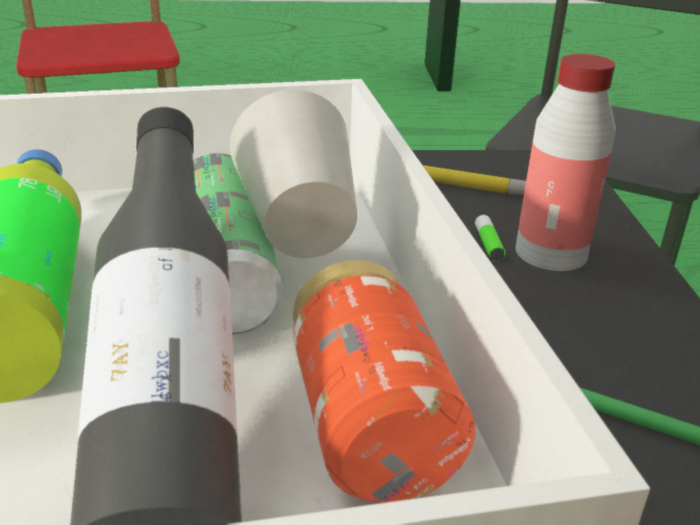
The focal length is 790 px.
What's the camera depth reading for the battery at (490,238), in cm? Answer in JSON.
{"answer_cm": 51.8}

What's the camera depth reading for the cup at (297,171), in cm? Answer in JSON.
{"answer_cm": 41.0}

What's the camera depth reading for the jar at (377,385), in cm? Answer in JSON.
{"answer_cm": 30.5}

